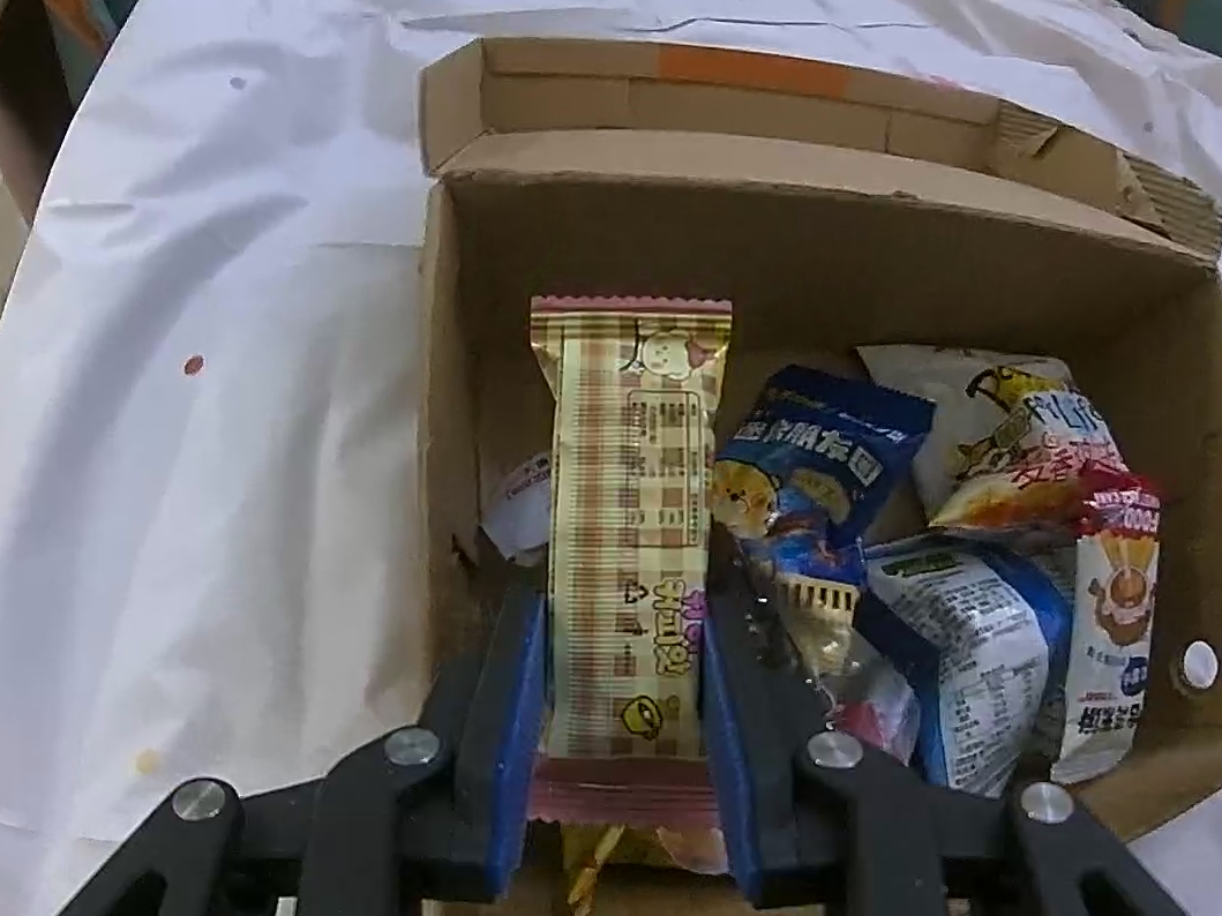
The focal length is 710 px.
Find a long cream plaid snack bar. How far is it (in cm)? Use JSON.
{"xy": [636, 369], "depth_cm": 12.9}
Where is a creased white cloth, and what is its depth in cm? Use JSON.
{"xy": [187, 588], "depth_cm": 23.1}
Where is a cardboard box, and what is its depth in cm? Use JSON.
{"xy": [854, 208], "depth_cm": 18.1}
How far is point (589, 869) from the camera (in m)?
0.142
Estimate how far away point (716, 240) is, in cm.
19.5
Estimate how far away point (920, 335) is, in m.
0.258
